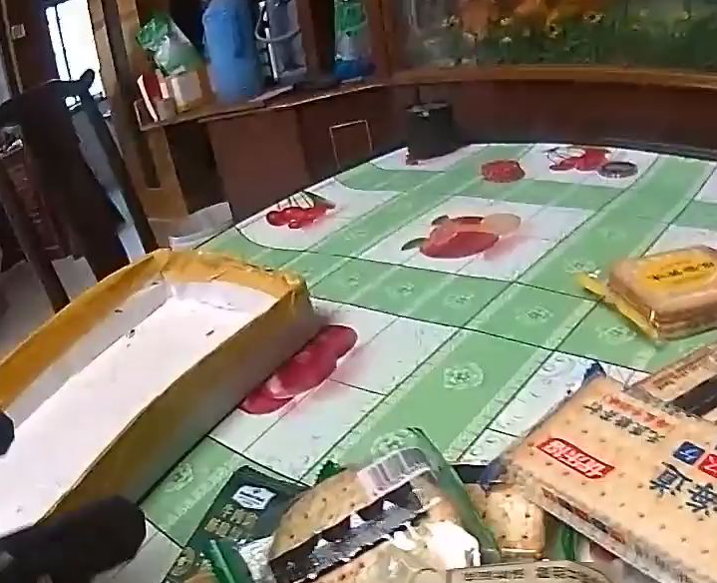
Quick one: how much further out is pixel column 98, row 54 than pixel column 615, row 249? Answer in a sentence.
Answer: Measured from the camera, pixel column 98, row 54 sits behind pixel column 615, row 249 by 182.7 centimeters.
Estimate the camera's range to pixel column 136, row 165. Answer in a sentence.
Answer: The depth of pixel column 136, row 165 is 228.4 centimeters.
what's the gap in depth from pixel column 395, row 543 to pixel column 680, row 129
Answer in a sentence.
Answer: The depth of pixel column 680, row 129 exceeds that of pixel column 395, row 543 by 92.0 centimeters.
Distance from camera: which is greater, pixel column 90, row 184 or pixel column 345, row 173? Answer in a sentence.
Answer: Measured from the camera, the farther of pixel column 90, row 184 and pixel column 345, row 173 is pixel column 90, row 184.
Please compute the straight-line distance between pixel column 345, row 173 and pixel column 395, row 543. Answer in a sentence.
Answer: A string stretched from pixel column 345, row 173 to pixel column 395, row 543 would measure 53.2 centimeters.
